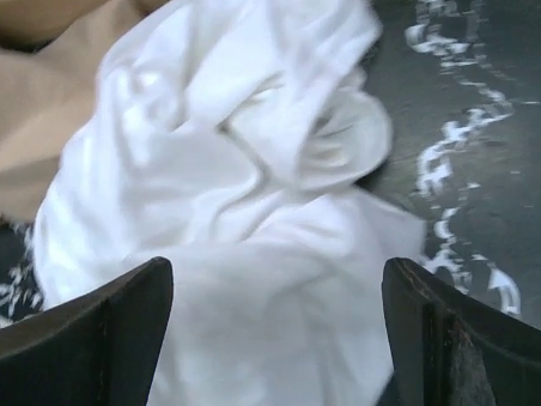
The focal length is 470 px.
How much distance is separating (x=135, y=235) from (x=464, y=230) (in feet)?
0.550

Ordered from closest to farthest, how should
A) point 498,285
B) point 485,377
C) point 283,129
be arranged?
point 485,377, point 283,129, point 498,285

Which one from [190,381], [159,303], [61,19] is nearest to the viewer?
[159,303]

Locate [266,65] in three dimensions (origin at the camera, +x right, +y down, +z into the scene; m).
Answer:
(-0.002, -0.066, 0.229)

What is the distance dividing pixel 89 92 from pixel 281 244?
15.0 cm

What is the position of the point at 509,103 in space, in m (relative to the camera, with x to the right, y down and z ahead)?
(0.127, -0.053, 0.241)

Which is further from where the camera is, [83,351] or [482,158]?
[482,158]

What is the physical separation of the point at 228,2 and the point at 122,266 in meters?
0.137

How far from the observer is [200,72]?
0.233m

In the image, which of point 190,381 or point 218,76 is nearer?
point 190,381

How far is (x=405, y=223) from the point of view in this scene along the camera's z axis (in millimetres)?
239

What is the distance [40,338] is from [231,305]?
0.116 metres

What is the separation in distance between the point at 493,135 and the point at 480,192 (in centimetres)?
3.1

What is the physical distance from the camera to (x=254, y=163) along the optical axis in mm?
247

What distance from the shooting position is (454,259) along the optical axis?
0.809 ft

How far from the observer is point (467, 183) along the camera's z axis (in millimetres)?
246

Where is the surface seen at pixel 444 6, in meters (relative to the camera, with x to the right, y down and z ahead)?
(0.095, -0.107, 0.252)

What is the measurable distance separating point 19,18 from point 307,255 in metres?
0.227

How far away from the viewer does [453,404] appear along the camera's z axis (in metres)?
0.088

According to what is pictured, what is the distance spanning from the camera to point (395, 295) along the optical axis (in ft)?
0.434

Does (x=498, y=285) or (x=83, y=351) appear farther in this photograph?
(x=498, y=285)

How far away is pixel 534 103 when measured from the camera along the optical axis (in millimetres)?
238

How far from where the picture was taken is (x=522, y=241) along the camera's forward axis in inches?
9.35
